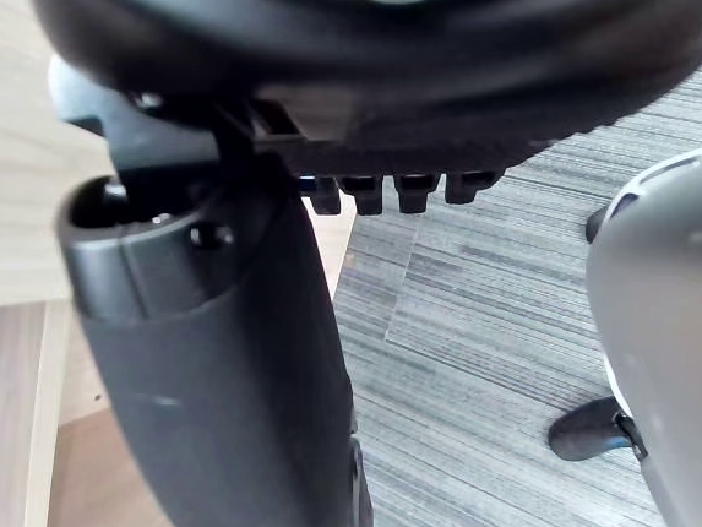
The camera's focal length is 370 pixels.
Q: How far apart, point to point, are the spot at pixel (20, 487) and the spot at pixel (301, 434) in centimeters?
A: About 37.8 centimetres apart.
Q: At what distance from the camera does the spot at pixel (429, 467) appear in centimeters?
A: Its depth is about 62.2 centimetres.
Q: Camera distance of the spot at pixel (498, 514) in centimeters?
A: It's roughly 58.0 centimetres from the lens.
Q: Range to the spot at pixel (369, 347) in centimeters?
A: It's about 65.7 centimetres away.
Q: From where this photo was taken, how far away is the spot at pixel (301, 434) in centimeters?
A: That's 6.6 centimetres.
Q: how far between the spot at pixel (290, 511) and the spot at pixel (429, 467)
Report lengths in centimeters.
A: I get 64.6 centimetres.
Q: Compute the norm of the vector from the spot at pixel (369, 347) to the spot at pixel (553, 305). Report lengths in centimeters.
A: Somewhere around 30.7 centimetres.
